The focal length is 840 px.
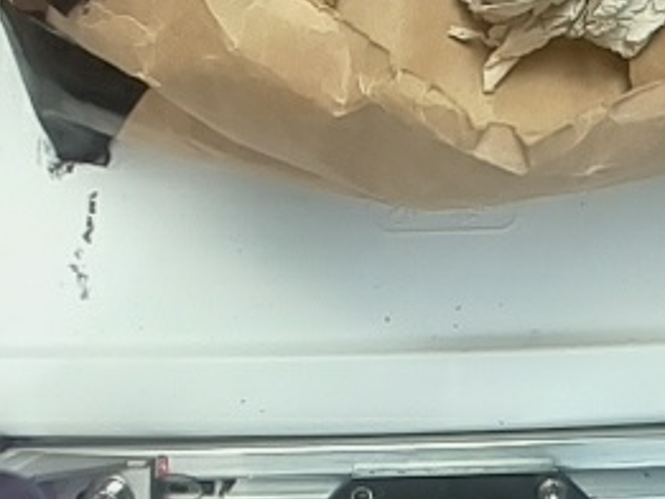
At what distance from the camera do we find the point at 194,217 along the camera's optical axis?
28.6 centimetres

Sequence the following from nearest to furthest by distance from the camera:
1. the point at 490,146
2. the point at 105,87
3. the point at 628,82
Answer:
the point at 490,146, the point at 105,87, the point at 628,82

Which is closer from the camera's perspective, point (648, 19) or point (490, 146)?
point (490, 146)

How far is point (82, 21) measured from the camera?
0.178 m

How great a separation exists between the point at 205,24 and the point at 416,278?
140mm

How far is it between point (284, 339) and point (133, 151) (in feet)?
0.270

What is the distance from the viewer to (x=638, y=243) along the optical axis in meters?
0.277

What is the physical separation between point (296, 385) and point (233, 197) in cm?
6.7

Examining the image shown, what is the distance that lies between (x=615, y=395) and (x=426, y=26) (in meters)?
0.138

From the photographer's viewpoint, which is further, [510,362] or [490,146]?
[510,362]

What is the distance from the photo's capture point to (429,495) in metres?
0.255

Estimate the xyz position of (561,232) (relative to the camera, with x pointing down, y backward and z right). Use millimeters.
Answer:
(-5, -279, 76)

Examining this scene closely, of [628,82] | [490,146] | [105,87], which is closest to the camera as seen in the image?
[490,146]

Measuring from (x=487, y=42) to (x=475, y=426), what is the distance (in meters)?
0.127

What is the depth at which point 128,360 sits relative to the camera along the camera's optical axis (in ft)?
0.934

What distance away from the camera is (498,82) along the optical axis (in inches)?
10.88

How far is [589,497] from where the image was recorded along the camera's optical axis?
250 millimetres

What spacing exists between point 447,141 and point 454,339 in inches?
5.47

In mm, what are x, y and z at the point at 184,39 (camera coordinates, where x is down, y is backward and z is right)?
(-42, -167, -30)

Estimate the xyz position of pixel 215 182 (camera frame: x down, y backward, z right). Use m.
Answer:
(-0.023, -0.286, -0.040)

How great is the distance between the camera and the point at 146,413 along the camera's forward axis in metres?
0.284

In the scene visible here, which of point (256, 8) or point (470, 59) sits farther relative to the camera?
point (470, 59)

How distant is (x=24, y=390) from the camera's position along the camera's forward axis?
286 mm
